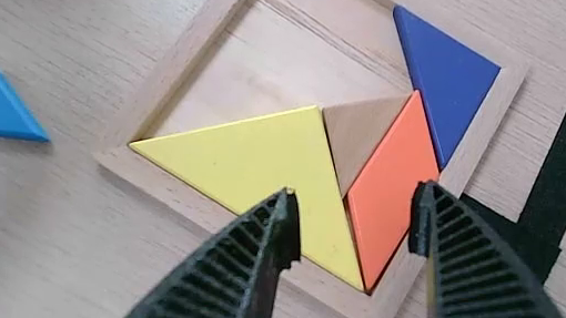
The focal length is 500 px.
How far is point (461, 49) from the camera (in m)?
0.200
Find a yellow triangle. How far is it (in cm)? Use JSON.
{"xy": [261, 170], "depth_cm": 18.1}
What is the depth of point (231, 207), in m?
0.178
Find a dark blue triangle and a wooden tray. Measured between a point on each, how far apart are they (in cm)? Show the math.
Dark blue triangle: at (450, 79), depth ≈ 19.7 cm
Wooden tray: at (201, 45), depth ≈ 19.0 cm
Gap in the image plane ≈ 9.6 cm
Depth gap = 19.7 − 19.0 = 0.7 cm
Distance = √(gap in the image plane² + depth gap²) = √(9.6² + 0.7²) = 9.6 cm
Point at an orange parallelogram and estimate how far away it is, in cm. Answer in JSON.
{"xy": [391, 191], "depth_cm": 18.4}
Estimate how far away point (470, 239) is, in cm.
10.5
